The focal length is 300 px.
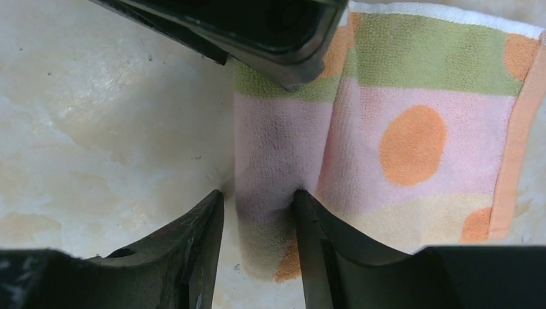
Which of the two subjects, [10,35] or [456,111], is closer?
[10,35]

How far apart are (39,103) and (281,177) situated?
105 mm

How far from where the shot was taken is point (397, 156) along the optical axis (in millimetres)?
164

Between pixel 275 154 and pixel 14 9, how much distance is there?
11.2 centimetres

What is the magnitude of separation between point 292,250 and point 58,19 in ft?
0.48

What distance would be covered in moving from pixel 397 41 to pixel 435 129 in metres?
0.06

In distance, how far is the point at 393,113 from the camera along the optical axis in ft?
0.51

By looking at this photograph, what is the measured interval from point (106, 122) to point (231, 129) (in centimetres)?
5.3

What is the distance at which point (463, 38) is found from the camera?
5.91 inches

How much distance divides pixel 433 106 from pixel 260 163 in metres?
0.10

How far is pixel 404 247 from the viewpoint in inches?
7.24

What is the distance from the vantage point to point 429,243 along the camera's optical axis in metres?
0.19

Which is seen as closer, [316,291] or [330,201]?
[316,291]

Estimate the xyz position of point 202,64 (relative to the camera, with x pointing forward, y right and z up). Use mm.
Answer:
(128, -30, 39)

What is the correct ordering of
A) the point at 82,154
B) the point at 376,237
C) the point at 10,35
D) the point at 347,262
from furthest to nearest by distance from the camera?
the point at 376,237, the point at 82,154, the point at 10,35, the point at 347,262

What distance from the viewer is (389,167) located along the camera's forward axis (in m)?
0.17

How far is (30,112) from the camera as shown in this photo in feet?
0.38

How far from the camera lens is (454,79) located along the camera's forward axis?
6.20 inches

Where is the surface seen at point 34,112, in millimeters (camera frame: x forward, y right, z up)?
(115, -95, 17)

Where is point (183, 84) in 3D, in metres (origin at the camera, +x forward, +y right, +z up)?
(0.128, -0.039, 0.030)

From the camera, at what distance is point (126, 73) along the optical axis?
0.393 ft

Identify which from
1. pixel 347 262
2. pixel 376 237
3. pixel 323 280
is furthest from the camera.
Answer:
pixel 376 237

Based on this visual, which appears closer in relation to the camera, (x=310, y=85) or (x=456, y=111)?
(x=310, y=85)
